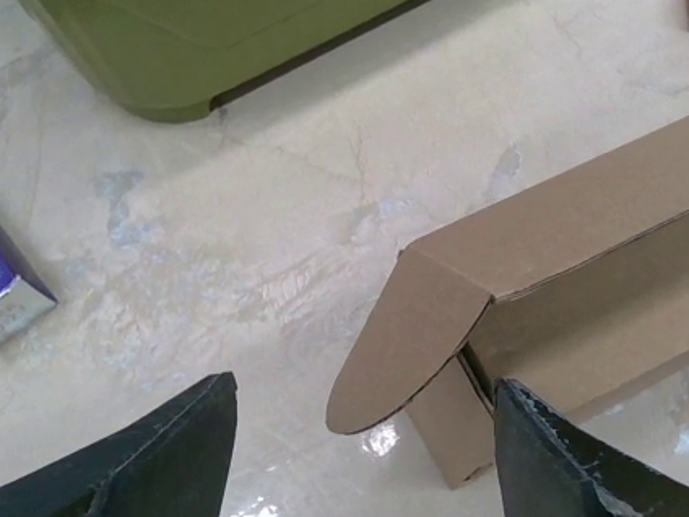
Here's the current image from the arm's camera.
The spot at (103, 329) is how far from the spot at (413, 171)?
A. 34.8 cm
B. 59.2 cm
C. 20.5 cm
C
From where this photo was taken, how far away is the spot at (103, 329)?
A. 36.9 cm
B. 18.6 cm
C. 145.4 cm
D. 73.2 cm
A
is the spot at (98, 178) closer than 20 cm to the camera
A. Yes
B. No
B
